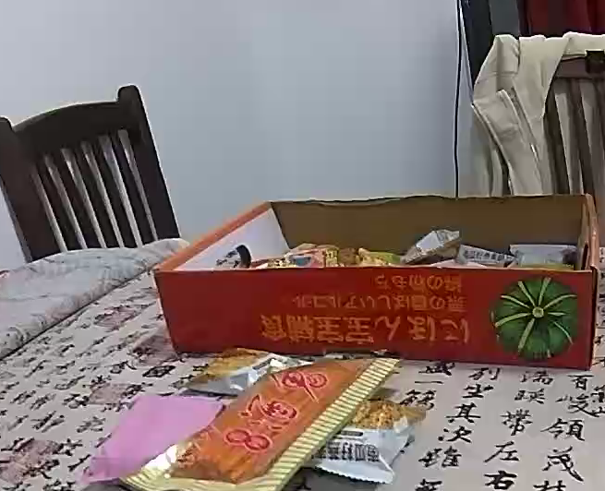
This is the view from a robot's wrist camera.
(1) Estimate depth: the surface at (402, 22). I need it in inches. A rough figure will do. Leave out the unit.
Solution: 75
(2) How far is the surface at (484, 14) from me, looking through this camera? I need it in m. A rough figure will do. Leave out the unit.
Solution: 1.84
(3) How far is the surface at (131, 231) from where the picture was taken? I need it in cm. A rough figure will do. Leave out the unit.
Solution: 133
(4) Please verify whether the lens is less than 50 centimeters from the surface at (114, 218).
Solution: no
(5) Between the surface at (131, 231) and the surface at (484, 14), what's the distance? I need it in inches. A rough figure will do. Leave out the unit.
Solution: 46
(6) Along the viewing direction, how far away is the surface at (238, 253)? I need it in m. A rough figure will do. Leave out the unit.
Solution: 0.64
